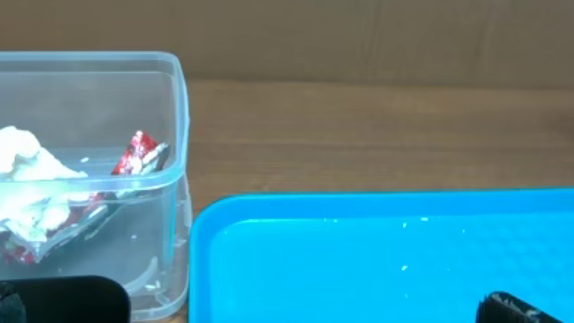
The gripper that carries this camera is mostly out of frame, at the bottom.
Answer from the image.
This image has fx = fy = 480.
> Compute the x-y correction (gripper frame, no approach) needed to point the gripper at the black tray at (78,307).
left 9.7 cm and down 12.7 cm
